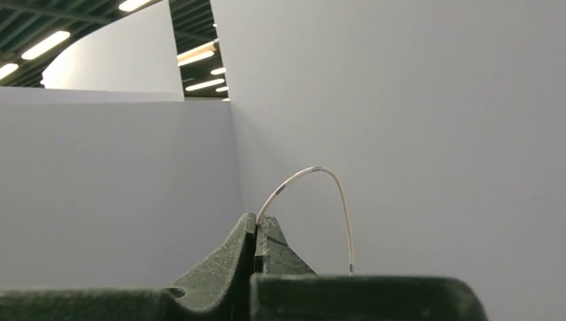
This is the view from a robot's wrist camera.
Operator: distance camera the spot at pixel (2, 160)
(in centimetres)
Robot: 69.6 cm
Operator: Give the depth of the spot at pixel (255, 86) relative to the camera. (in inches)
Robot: 37.7 in
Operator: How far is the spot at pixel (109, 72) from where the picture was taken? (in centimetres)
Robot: 129.3 cm
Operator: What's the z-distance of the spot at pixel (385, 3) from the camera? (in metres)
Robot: 0.693 m
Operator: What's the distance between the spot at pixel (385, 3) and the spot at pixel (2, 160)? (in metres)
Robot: 0.771 m
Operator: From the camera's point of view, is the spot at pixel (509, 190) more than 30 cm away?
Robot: yes
